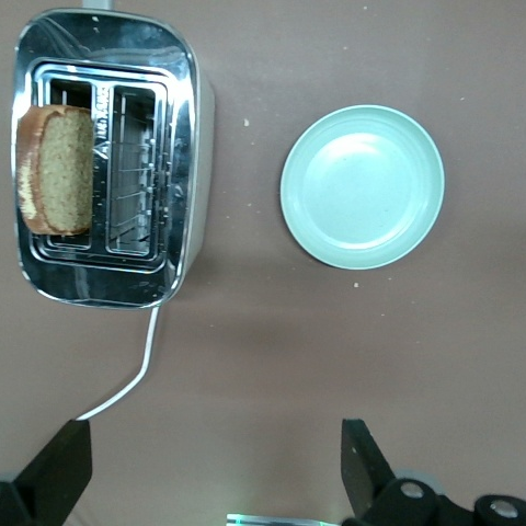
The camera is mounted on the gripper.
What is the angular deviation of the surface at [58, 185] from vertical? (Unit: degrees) 6
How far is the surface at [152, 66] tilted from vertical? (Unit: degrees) 86
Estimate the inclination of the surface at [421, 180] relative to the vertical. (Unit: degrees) 69
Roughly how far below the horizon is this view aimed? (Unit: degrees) 77
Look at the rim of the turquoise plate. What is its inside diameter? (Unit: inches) 7
